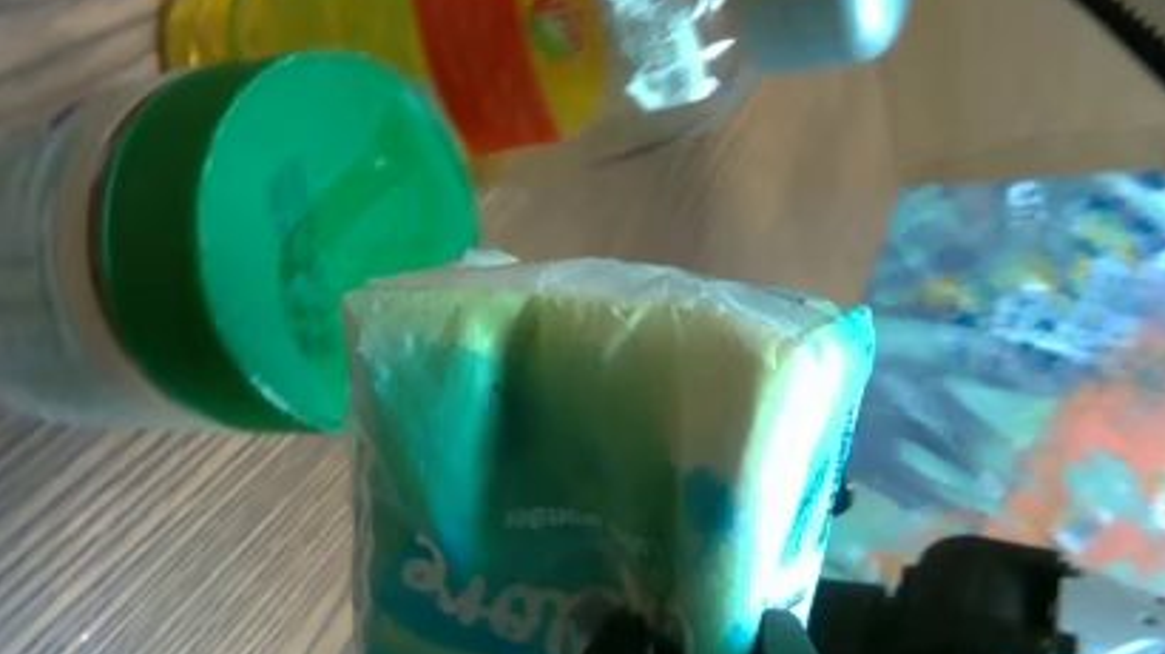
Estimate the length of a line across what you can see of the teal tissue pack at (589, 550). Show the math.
Actual size ≈ 5.1 cm
Opposite edges: (356, 553), (822, 548)
Size in pixels = √((822 - 356)² + (553 - 548)²) = 466 px
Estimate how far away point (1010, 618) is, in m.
0.409
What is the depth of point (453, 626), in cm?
9.9
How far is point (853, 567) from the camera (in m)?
1.294
